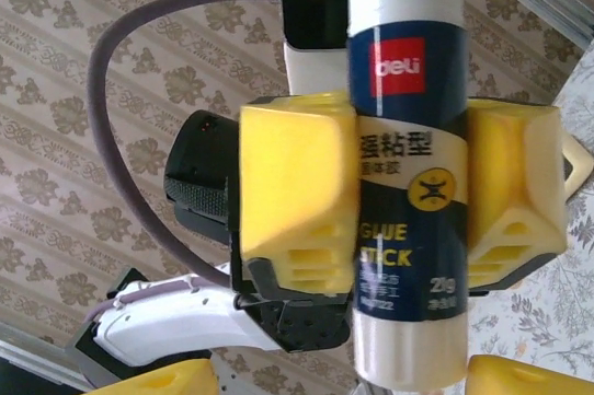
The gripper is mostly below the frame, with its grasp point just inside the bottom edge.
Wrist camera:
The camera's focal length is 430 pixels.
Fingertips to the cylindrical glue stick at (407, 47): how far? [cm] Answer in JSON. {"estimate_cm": 6.9}
